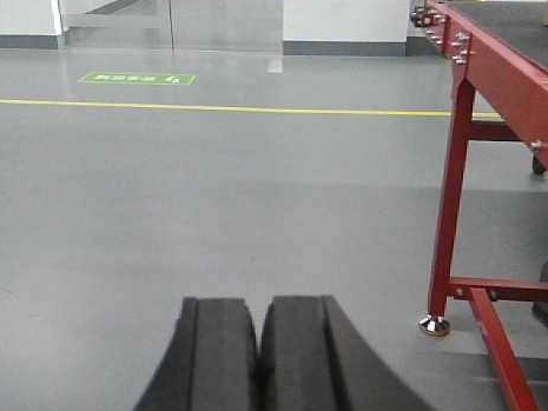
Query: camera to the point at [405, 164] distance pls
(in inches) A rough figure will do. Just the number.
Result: 100
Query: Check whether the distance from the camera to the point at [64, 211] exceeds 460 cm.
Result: no
